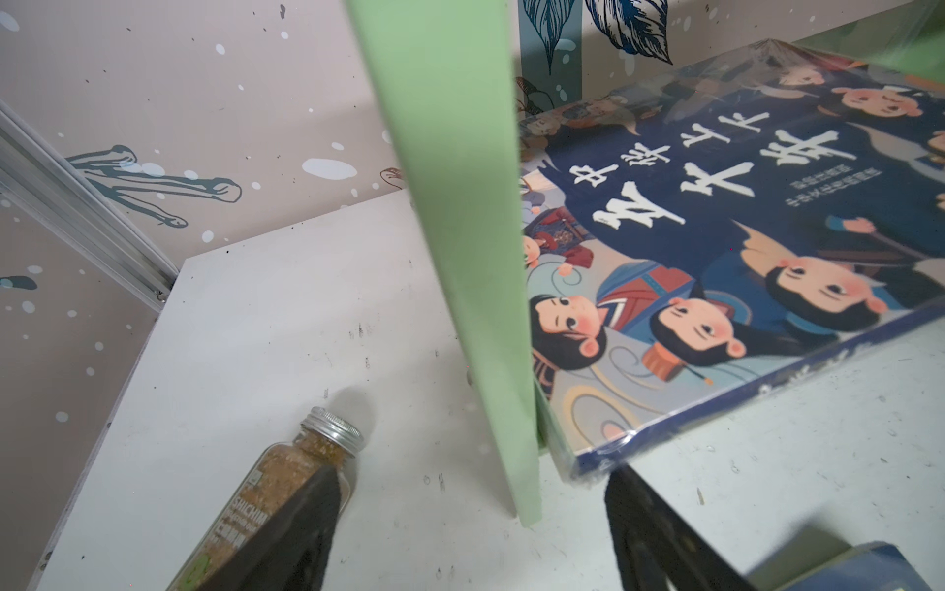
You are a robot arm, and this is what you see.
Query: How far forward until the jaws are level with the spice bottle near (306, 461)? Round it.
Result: About 8 cm.
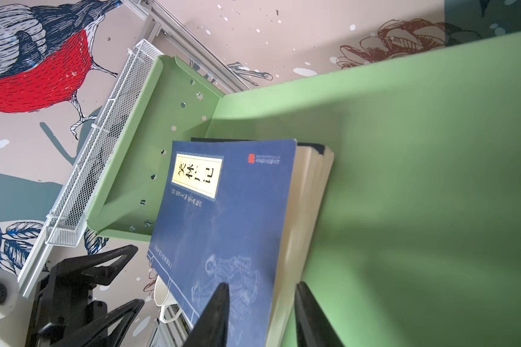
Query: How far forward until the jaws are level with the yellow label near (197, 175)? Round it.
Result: About 10 cm.
